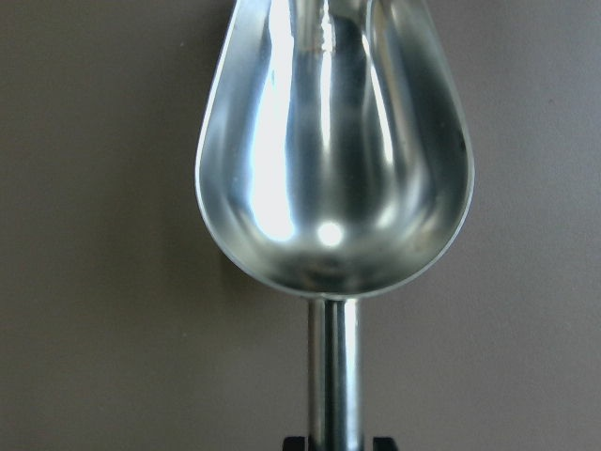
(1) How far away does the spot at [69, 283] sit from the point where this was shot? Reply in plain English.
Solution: It's roughly 20.5 centimeters from the lens.
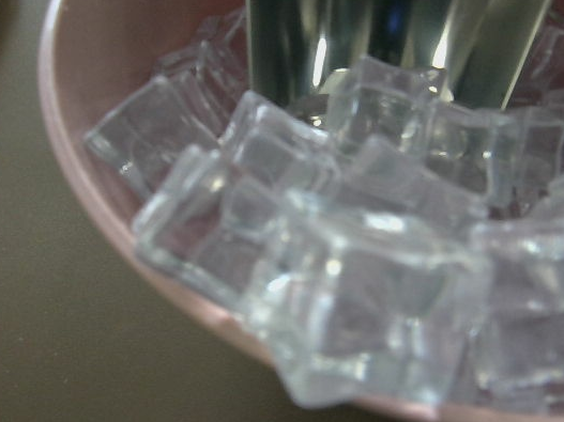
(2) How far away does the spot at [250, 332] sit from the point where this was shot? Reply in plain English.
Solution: It's roughly 9.8 centimeters from the lens.
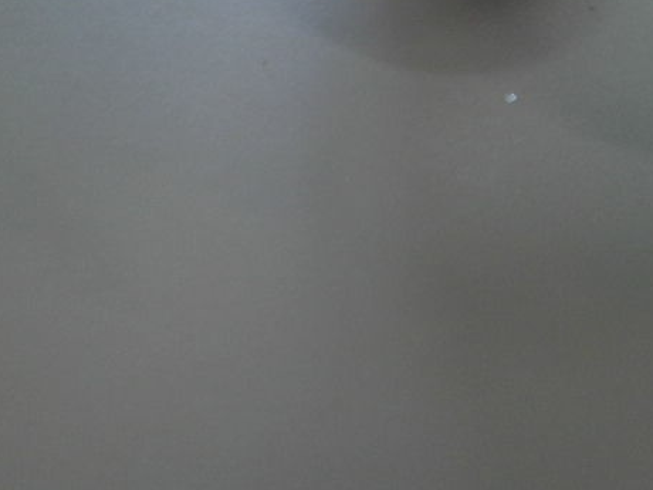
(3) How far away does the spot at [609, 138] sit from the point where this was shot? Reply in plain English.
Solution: It's roughly 29.6 centimeters from the lens.
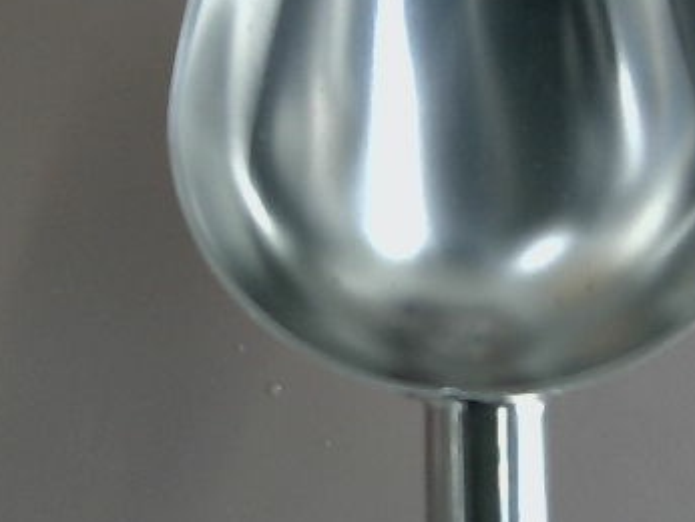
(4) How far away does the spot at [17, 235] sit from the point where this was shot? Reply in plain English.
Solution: It's roughly 36.9 centimeters from the lens.
